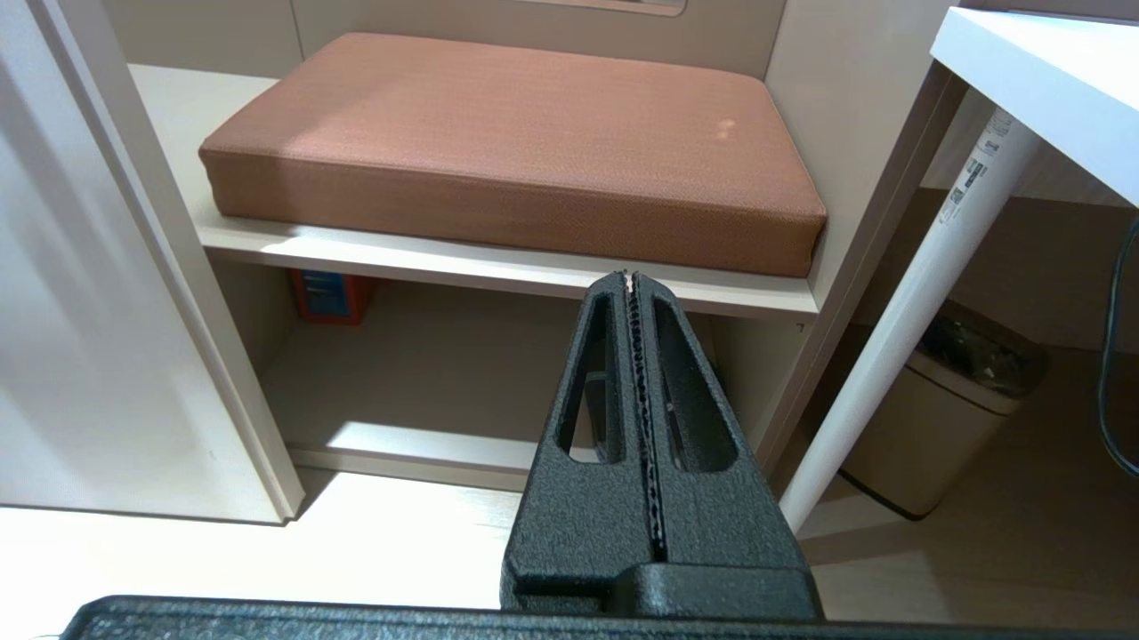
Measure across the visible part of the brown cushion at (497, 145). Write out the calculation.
True size ≈ 67.1 cm
Edges: (231, 116), (811, 180)
Apparent size = sqrt((811 - 231)^2 + (180 - 116)^2) = 584 px
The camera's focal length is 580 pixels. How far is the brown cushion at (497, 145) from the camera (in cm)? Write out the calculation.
Distance from the camera = focal length * true size / apparent size = 580 * 67.1 / 584 = 66.6 cm
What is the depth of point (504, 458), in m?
0.875
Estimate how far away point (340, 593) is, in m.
0.774
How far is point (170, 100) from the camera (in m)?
0.894
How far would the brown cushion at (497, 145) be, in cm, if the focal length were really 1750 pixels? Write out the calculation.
Distance from the camera = focal length * true size / apparent size = 1750 * 67.1 / 584 = 201.1 cm
